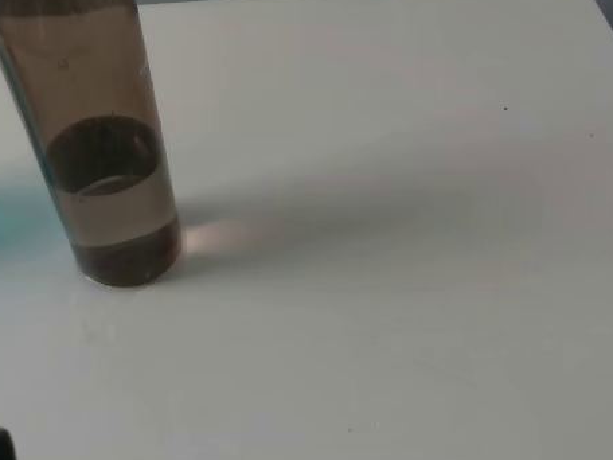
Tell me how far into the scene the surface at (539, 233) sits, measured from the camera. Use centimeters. Roughly 48.5 cm.
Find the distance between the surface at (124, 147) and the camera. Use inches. 15.0 in.
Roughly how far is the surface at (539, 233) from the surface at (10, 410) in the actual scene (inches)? Roughly 12.1 in.
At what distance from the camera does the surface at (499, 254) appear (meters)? About 0.474 m.
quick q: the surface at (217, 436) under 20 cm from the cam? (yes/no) No.
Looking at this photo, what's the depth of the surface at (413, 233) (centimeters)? The depth is 48.4 cm.
